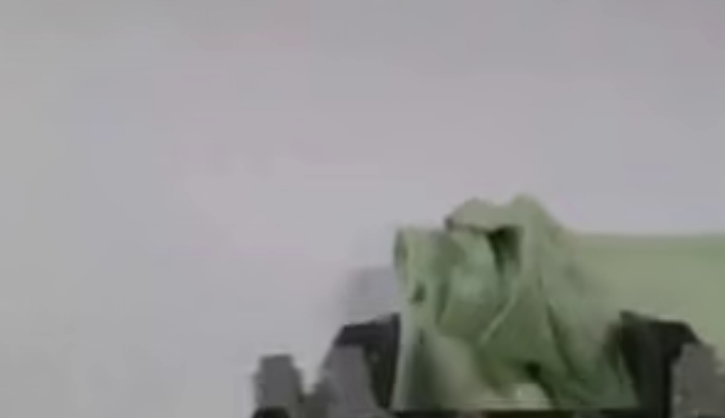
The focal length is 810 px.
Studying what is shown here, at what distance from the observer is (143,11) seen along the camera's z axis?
1.603 ft

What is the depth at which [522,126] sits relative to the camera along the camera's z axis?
1.221 ft

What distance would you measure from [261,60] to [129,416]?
240 millimetres

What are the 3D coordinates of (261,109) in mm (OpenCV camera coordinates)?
(-46, -47, 384)

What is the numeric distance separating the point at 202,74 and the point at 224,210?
125 millimetres

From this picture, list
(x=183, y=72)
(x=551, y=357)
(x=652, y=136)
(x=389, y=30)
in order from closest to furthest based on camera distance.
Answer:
(x=551, y=357), (x=652, y=136), (x=183, y=72), (x=389, y=30)

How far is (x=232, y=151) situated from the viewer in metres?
0.351

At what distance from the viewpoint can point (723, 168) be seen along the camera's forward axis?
34.1cm

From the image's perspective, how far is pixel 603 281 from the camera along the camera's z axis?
27.0 centimetres

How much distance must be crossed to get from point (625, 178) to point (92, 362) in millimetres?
213

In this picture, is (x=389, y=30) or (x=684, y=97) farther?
(x=389, y=30)

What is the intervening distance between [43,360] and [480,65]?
26.5 centimetres

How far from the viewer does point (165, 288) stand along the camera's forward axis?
27.5 cm

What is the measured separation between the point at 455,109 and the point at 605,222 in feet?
0.354

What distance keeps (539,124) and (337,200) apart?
112mm

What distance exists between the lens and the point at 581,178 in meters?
0.331

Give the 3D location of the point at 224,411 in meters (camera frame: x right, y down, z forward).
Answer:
(-0.036, 0.054, 0.232)

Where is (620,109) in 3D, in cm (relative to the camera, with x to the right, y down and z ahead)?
(12.8, -4.9, 38.8)

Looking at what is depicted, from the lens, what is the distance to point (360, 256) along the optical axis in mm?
289

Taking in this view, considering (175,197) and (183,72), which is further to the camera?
(183,72)

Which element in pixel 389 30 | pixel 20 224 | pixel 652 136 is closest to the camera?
pixel 20 224

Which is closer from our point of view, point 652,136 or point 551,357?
point 551,357

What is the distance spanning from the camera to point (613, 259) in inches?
11.05
